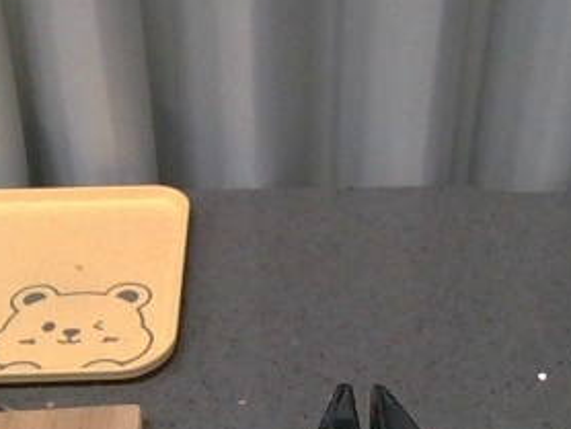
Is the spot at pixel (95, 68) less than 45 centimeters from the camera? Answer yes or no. no
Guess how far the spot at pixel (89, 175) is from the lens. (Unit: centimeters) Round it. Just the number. 70
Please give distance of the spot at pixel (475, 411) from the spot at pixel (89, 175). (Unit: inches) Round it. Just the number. 15
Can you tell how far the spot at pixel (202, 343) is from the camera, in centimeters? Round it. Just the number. 52
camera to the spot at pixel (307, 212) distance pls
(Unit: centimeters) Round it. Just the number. 68
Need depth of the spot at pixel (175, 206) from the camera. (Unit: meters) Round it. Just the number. 0.67
